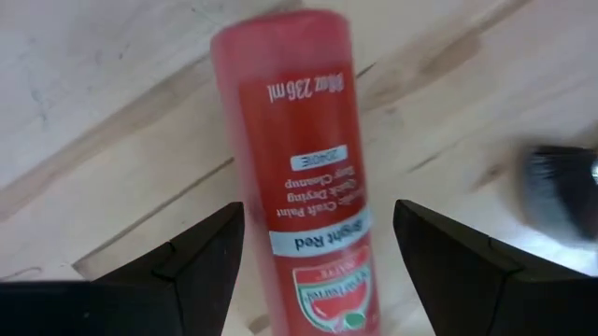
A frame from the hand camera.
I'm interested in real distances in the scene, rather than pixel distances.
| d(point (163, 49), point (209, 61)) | 2 cm. |
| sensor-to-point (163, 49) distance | 12 cm. |
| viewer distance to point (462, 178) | 16 cm. |
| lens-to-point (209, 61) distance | 13 cm. |
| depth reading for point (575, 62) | 15 cm. |
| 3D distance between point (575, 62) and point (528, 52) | 3 cm. |
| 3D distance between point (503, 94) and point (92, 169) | 20 cm. |
